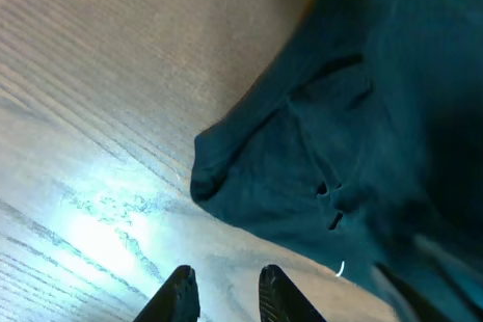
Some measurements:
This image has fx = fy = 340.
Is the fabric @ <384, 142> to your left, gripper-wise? No
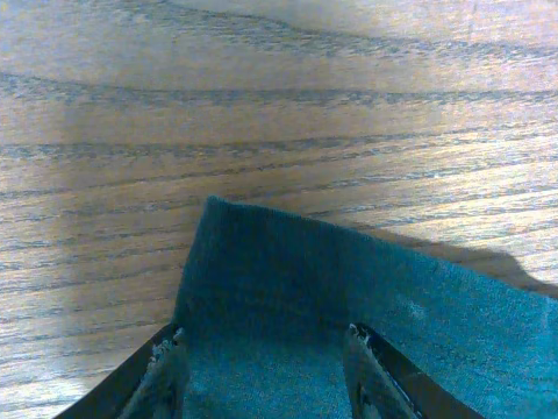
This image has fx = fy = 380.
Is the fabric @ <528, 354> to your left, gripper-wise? No
